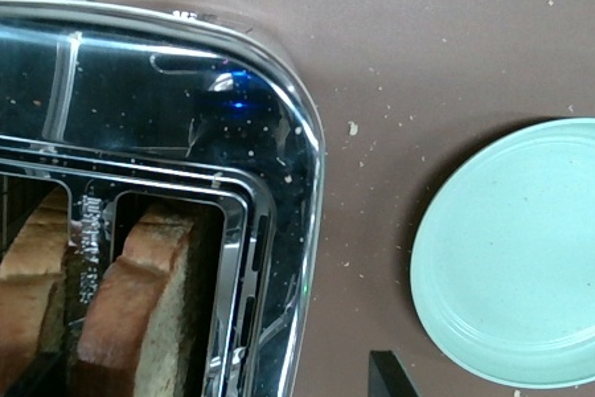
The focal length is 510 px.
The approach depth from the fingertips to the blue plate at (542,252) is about 19 centimeters.
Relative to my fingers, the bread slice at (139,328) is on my left.
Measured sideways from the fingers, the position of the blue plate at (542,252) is 22 centimeters to the right.
